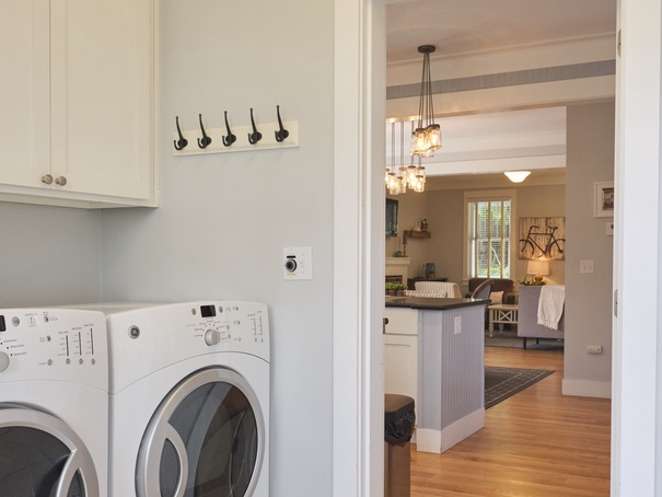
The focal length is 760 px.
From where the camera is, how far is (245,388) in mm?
2390

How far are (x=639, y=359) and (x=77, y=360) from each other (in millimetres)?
1439

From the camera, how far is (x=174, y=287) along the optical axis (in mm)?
2763

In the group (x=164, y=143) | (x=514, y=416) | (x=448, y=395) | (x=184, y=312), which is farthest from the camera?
(x=514, y=416)

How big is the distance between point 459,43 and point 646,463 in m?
3.77

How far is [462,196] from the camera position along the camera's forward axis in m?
12.9

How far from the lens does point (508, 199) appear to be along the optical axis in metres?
12.5

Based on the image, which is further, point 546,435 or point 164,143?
point 546,435

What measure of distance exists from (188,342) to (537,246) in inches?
418

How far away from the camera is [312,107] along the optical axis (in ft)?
8.20

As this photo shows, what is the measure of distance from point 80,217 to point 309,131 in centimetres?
98

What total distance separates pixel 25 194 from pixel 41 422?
86 centimetres

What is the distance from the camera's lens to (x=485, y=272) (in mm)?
12728

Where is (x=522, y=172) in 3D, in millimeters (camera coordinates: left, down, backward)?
(-2461, -969, -9618)

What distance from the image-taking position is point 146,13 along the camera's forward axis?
2750 millimetres

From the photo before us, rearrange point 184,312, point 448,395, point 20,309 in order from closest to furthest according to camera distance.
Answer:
point 20,309 < point 184,312 < point 448,395

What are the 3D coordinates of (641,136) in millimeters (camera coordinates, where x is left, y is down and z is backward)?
(-825, -297, -1979)

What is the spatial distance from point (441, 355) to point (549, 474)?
903 mm

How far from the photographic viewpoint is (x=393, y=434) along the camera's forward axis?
9.11 ft

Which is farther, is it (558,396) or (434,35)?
(558,396)

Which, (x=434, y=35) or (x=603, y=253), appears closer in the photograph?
(x=434, y=35)

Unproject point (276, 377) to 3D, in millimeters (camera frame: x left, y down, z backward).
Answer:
(183, 439, -2572)

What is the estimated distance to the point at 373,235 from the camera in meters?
2.48
